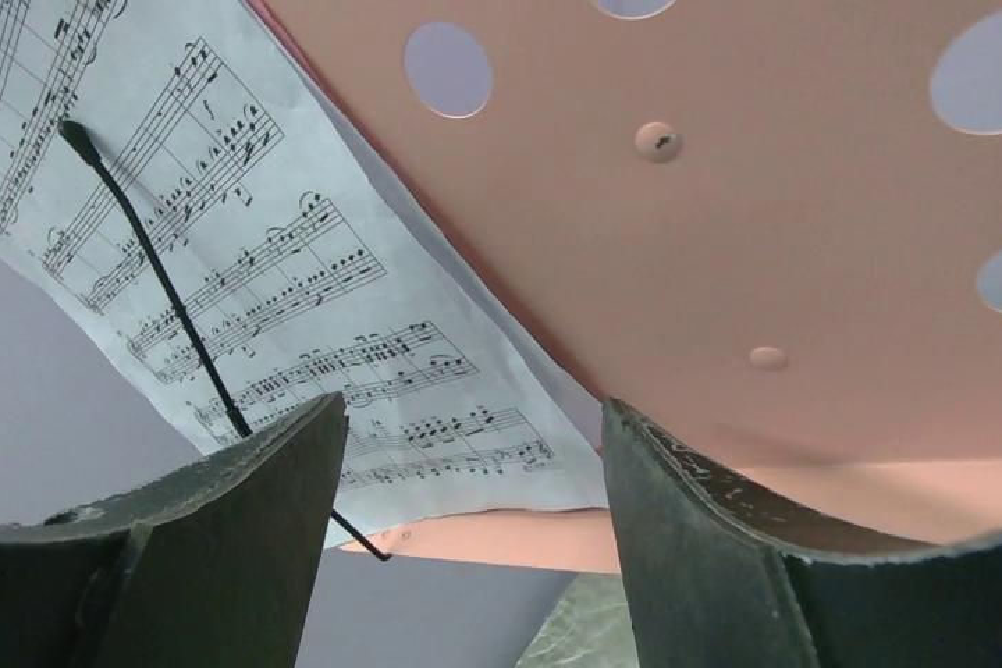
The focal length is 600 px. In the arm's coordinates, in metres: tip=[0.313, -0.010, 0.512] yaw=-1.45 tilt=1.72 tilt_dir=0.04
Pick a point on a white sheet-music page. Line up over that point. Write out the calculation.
White sheet-music page: pixel (256, 308)
Spot straight below the gripper: (594, 565)
Offset right in the image ≈ -0.072 m
Offset up in the image ≈ 0.055 m
Image right, in the arm's axes = (cos(yaw), sin(yaw)) = (cos(-1.45), sin(-1.45)) = (0.121, -0.993)
Image up, in the arm's axes = (-sin(yaw), cos(yaw)) = (0.993, 0.121)
Move = offset right × image right + offset up × image up = -0.072 × (0.121, -0.993) + 0.055 × (0.993, 0.121) = (0.046, 0.078) m
New position = tip + move = (0.313, -0.010) + (0.046, 0.078) = (0.359, 0.068) m
Length of the move = √(0.046² + 0.078²) = 0.091 m
Lined up already (within 0.02 m)? 0.091 ≥ 0.02, so no
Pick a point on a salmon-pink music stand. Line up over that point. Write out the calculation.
Salmon-pink music stand: pixel (799, 279)
Spot straight below the gripper: (594, 565)
Offset right in the image ≈ 0.080 m
Offset up in the image ≈ 0.005 m
Image right, in the arm's axes = (cos(yaw), sin(yaw)) = (cos(-1.45), sin(-1.45)) = (0.121, -0.993)
Image up, in the arm's axes = (-sin(yaw), cos(yaw)) = (0.993, 0.121)
Move = offset right × image right + offset up × image up = 0.080 × (0.121, -0.993) + 0.005 × (0.993, 0.121) = (0.015, -0.079) m
New position = tip + move = (0.313, -0.010) + (0.015, -0.079) = (0.328, -0.089) m
Length of the move = √(0.015² + (-0.079)²) = 0.080 m
Lined up already (within 0.02 m)? 0.080 ≥ 0.02, so no
